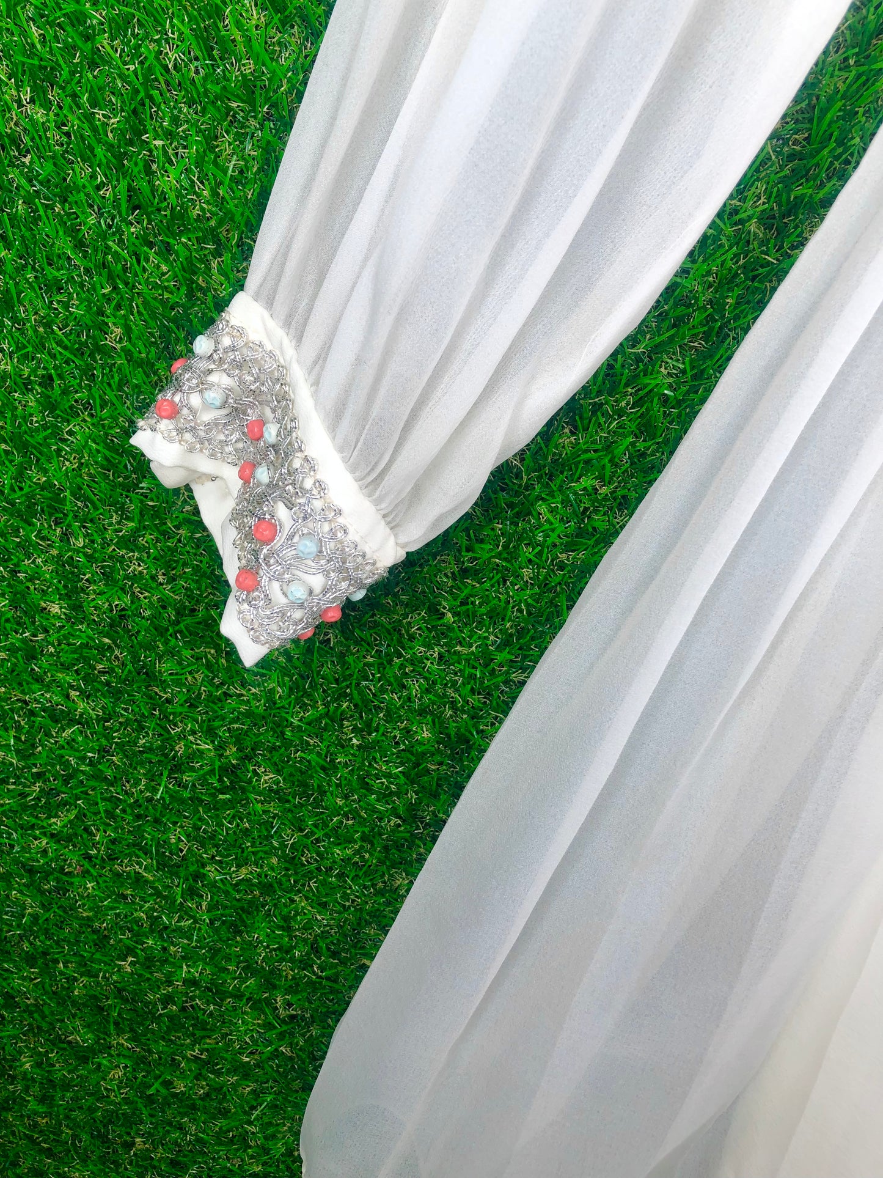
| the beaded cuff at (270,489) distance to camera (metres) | 0.352 |
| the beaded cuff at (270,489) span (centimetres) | 10.0 |
